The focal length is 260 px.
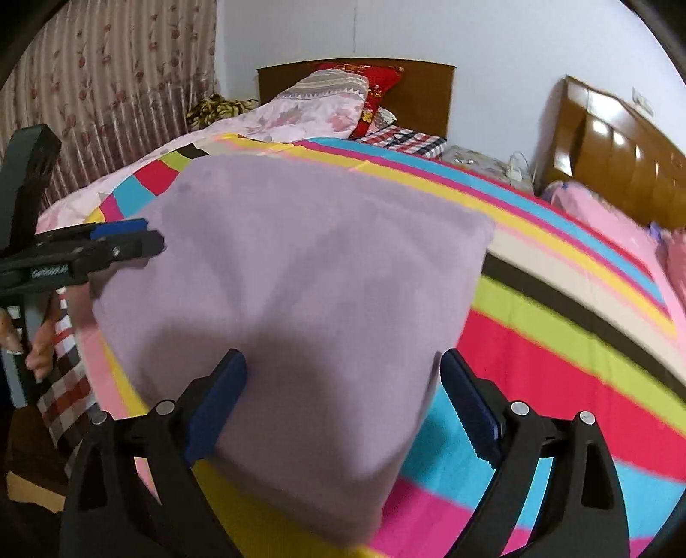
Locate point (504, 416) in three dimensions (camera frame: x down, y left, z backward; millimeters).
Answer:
(42, -52, -66)

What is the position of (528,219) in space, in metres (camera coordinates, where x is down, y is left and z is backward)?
(-0.091, -0.261, -0.298)

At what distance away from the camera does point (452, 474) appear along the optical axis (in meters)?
0.102

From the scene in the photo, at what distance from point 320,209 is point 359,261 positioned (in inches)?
2.36

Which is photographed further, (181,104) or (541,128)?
(181,104)

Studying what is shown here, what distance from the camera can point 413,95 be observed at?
3.907ft

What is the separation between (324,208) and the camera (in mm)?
184

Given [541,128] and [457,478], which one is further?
[541,128]

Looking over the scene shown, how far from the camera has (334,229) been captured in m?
0.167

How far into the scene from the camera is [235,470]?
0.267 ft

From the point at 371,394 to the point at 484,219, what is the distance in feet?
0.667

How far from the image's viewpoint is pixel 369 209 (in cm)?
18.7

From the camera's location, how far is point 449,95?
1.093 metres

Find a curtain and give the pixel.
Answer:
(107, 86)

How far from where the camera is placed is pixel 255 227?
0.160 meters

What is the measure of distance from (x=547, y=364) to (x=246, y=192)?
26.3cm

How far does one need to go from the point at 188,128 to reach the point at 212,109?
1.042 ft

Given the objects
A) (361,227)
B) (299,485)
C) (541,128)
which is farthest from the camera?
(541,128)
